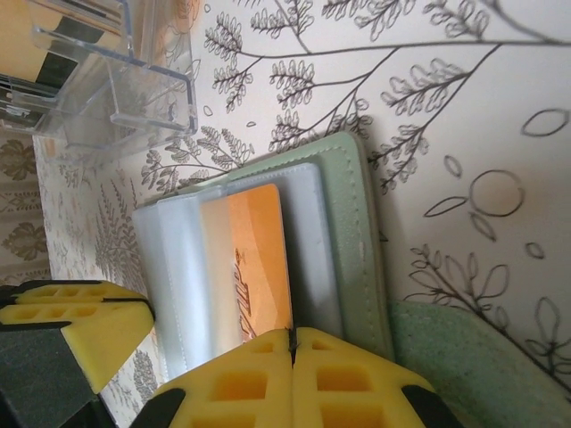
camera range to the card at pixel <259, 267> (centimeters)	10.3
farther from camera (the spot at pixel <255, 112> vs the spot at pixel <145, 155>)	spot at pixel <145, 155>
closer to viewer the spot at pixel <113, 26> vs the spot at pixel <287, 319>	spot at pixel <287, 319>
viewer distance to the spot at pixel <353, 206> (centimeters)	8.4
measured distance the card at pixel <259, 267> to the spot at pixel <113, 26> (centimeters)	10.4
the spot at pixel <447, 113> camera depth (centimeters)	6.8
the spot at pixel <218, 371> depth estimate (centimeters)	7.0
